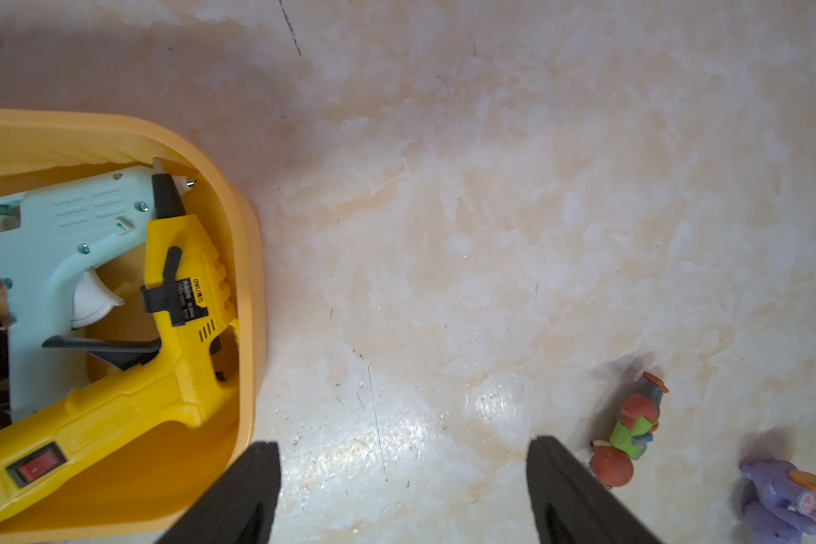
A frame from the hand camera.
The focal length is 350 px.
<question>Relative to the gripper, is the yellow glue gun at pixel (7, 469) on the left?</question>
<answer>Yes</answer>
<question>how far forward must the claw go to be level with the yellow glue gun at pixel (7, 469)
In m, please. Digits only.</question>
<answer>0.030</answer>
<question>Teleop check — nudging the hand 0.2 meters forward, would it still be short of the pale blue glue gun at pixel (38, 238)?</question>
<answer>No</answer>
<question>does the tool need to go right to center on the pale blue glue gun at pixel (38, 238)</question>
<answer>No</answer>
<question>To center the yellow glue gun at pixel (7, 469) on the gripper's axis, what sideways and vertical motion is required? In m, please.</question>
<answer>0.161 left, 0.045 down</answer>
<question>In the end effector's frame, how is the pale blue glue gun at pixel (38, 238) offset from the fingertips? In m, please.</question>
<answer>0.180 left, 0.022 up, 0.098 forward</answer>
